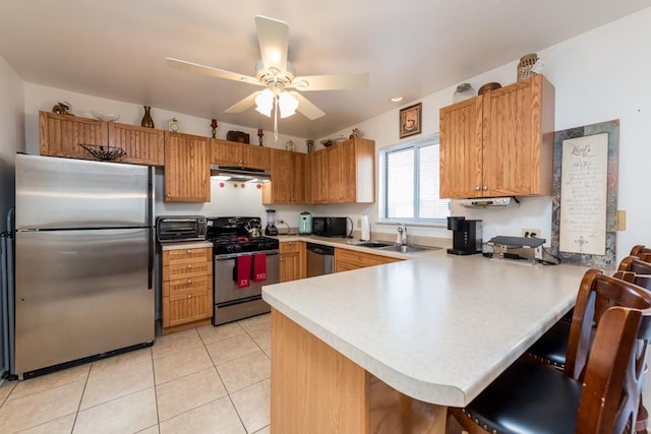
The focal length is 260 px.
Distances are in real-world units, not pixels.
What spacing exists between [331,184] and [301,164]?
2.31 ft

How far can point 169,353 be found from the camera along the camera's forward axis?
242cm

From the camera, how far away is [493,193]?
6.59 ft

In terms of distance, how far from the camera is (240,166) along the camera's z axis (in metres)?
3.50

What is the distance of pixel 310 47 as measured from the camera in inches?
76.7

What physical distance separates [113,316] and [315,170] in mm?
2905

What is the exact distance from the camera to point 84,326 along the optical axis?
2215mm

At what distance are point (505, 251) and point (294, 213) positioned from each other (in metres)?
3.01

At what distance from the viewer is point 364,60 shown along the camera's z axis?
2.15 metres

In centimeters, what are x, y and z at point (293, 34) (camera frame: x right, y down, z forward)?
(-22, -125, 179)

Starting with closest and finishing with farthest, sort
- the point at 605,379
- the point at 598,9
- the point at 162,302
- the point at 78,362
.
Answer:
the point at 605,379 → the point at 598,9 → the point at 78,362 → the point at 162,302

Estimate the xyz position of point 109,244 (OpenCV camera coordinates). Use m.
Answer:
(-1.89, 0.24, 2.30)

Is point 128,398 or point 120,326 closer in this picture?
point 128,398

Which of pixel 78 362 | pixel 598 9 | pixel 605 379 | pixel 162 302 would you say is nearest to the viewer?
pixel 605 379

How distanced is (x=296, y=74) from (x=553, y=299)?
7.71ft

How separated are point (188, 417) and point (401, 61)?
299cm

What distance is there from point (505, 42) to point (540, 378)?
215 cm

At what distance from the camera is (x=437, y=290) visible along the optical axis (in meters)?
1.21

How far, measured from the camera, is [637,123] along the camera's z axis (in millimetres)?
1604

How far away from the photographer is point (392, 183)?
3.41 metres

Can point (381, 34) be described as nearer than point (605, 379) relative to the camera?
No

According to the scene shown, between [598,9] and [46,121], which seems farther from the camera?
[46,121]

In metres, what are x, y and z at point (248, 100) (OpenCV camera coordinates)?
(-0.59, -0.90, 2.02)
